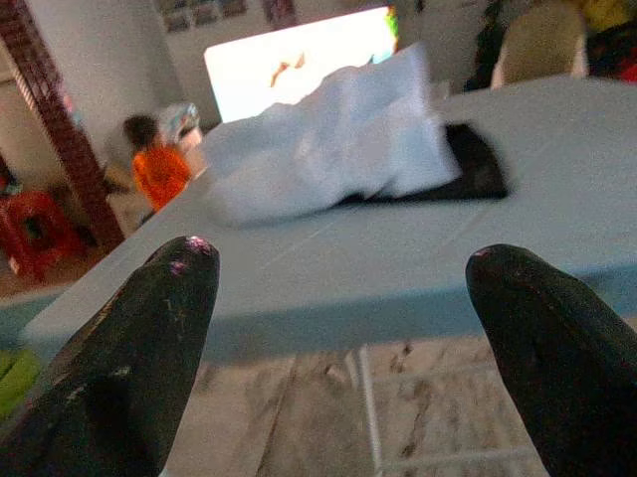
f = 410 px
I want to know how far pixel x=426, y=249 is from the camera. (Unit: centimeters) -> 28.1 cm
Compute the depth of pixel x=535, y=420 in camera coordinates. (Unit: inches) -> 3.0 in
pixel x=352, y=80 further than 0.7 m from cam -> No
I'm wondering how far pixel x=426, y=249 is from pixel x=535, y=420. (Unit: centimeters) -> 21.0 cm
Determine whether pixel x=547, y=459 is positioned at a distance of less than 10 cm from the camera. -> Yes
